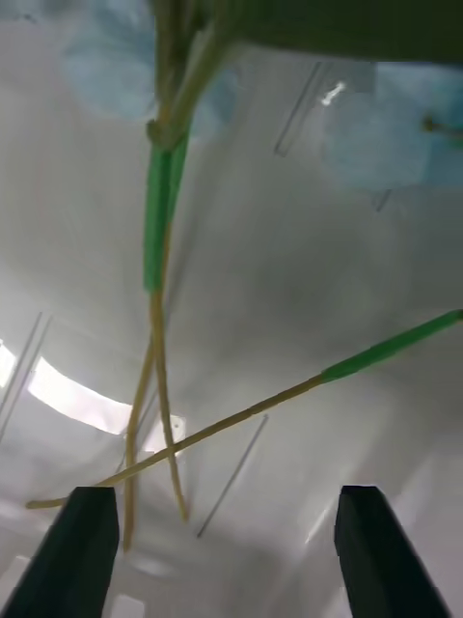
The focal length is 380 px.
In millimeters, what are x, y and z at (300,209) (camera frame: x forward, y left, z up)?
(162, -30, 43)

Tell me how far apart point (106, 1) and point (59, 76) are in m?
0.033

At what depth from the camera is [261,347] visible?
6.78 inches

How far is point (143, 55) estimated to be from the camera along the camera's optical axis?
5.72 inches

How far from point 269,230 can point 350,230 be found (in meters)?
0.035

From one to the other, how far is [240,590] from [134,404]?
0.118 meters

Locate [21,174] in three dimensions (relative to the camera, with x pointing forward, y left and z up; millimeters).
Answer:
(155, 86, 56)

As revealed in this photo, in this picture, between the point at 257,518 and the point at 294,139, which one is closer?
the point at 294,139

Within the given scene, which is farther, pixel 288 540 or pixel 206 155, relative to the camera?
pixel 288 540

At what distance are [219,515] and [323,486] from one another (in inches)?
2.12

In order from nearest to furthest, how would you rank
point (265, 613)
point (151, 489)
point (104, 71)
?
point (104, 71)
point (151, 489)
point (265, 613)

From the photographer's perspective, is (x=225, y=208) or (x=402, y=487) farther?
(x=402, y=487)

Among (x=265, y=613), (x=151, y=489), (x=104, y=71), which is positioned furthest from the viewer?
(x=265, y=613)

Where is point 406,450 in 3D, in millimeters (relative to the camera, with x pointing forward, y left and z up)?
(189, -89, -71)

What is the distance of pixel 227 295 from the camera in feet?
0.549

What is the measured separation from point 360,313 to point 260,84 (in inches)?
4.16

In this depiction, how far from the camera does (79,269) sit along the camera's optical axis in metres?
0.163

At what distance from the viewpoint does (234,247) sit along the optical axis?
16.4 centimetres

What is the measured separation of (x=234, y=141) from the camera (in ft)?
0.511

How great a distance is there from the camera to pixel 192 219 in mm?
161

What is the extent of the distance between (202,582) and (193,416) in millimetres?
93

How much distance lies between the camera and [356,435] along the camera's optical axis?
0.600 ft

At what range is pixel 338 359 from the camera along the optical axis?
0.175m
